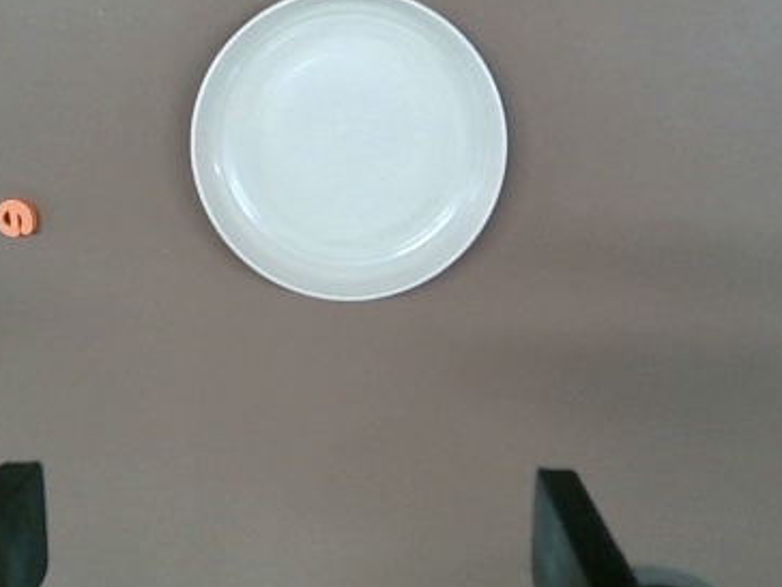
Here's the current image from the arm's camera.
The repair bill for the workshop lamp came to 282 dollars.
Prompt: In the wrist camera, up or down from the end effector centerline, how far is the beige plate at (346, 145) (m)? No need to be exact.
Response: up by 0.04

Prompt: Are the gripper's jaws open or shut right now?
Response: The gripper is open, with its two dark fingers wide apart.

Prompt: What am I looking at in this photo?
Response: A pale, empty round plate sits on a plain brownish-grey surface, with a small orange letter-shaped piece at the left edge and two dark gripper fingers at the bottom.

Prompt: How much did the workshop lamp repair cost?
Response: The repair cost 282 dollars.

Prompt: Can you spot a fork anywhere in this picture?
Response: No, there isn't one.

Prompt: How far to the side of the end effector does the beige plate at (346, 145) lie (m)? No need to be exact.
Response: right by 0.01

